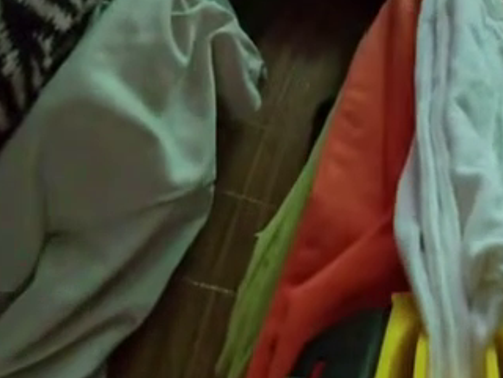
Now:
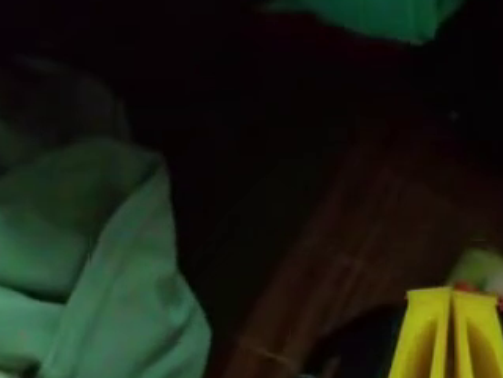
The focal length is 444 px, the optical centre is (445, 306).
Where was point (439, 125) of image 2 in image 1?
out of view
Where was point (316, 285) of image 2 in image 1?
[281, 56]
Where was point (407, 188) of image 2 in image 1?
[324, 19]
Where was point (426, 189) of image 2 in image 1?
[334, 21]
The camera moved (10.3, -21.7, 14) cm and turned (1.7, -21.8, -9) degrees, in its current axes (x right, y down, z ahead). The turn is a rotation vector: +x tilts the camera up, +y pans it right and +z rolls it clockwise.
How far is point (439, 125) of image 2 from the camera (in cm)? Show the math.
In image 1: out of view, so can't triangulate
Depth ~ 30.3 cm
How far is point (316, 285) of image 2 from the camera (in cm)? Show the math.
In image 1: (281, 56)
Lens distortion: too large to triangulate
Depth ~ 25.0 cm
